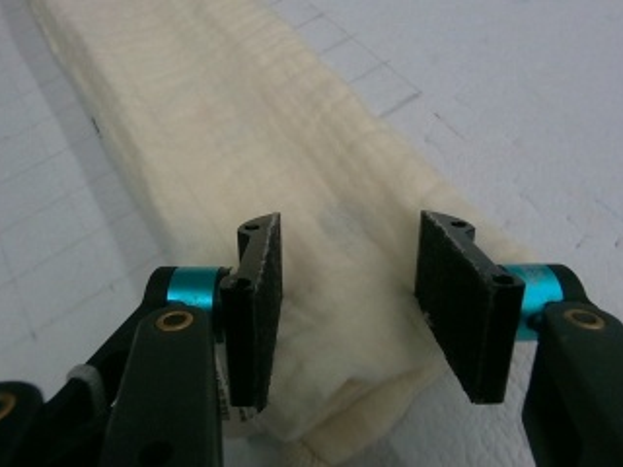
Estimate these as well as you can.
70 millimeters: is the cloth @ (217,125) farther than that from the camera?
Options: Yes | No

Yes

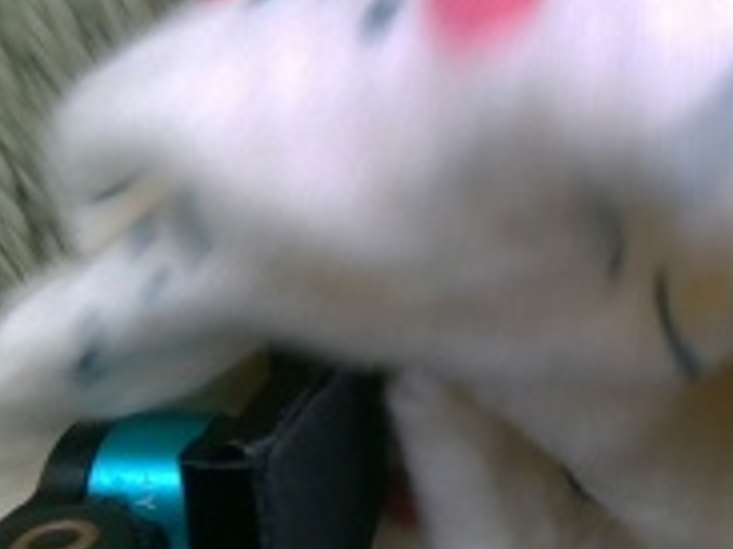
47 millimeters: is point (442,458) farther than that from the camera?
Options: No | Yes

Yes

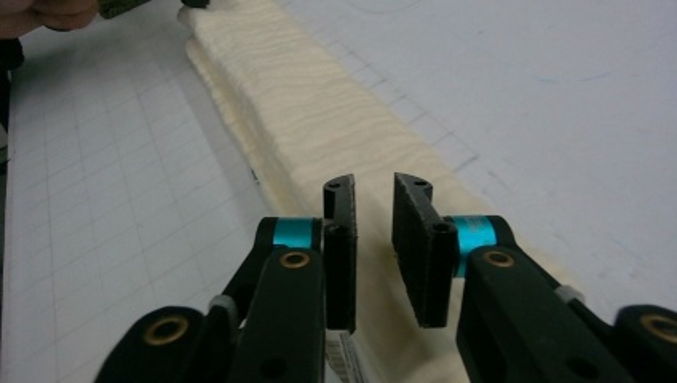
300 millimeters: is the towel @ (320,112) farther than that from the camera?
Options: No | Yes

No

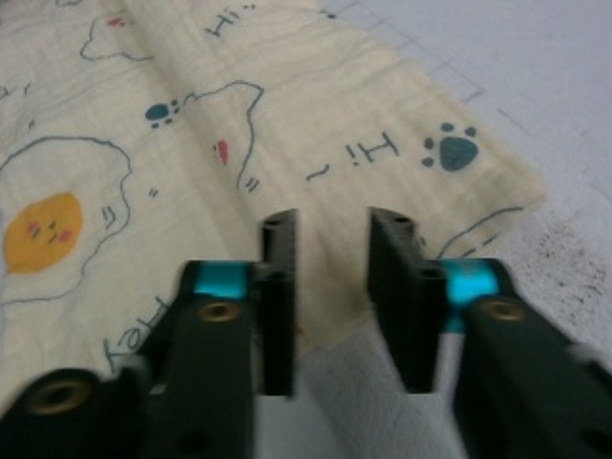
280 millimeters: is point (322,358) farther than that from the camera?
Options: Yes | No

No

